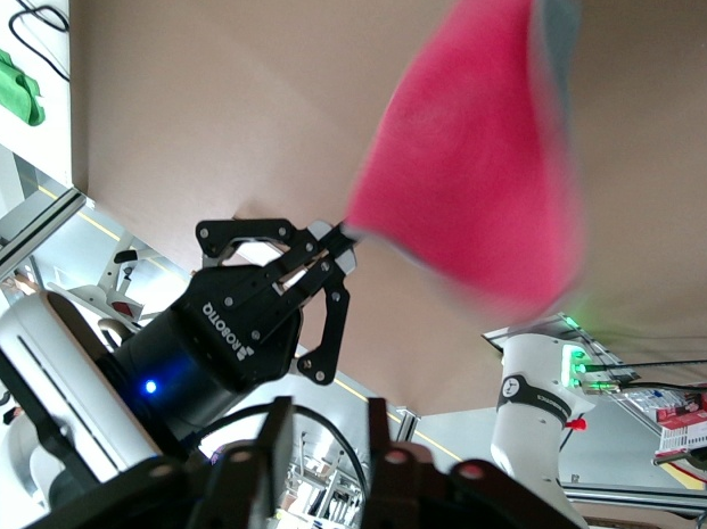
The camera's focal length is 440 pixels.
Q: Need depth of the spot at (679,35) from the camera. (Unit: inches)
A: 16.0in, roughly.
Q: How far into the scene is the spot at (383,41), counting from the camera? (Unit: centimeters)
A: 52.8cm from the camera.
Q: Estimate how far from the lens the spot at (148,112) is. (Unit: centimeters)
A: Its depth is about 79.5cm.
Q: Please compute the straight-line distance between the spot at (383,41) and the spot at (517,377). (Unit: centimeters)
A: Roughly 60.3cm in a straight line.
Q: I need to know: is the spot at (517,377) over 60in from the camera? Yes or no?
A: no
